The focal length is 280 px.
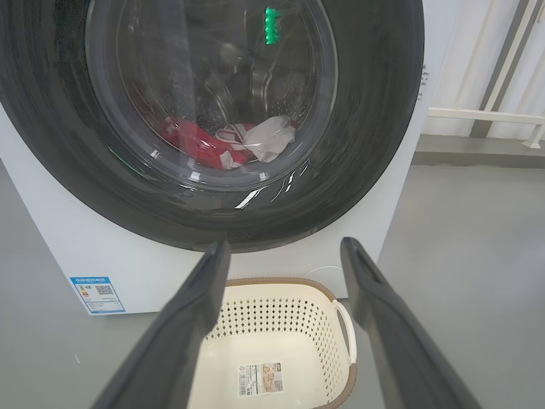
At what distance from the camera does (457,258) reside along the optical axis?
2.604 feet

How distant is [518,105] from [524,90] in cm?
8.5

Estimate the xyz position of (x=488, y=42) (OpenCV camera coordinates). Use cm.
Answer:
(106.3, -80.3, 127.3)

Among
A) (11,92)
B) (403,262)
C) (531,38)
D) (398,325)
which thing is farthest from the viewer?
(531,38)

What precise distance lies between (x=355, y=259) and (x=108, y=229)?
0.486m

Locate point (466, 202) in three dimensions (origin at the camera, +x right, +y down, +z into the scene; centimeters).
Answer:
(80.8, -0.9, 107.5)

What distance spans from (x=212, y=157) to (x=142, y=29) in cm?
20.1

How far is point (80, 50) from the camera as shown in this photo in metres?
0.343

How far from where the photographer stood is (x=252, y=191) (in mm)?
446

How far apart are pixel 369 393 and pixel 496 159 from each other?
1.482 metres

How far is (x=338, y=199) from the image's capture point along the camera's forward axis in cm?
41.0

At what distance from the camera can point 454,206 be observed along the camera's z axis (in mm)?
1042

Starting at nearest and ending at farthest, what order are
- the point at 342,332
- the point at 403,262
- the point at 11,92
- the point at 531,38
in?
the point at 11,92 → the point at 342,332 → the point at 403,262 → the point at 531,38

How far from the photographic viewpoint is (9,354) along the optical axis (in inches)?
21.43

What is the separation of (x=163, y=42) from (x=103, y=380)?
0.563 m

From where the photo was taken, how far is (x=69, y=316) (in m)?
0.622

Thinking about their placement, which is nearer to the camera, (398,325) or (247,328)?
(398,325)

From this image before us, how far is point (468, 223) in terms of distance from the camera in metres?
0.950

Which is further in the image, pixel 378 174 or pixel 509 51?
pixel 509 51

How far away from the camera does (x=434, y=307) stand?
644 mm

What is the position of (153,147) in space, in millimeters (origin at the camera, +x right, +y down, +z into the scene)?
(-177, -84, 431)

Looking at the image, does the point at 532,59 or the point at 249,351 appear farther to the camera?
the point at 532,59

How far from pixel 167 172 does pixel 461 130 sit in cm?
181.1
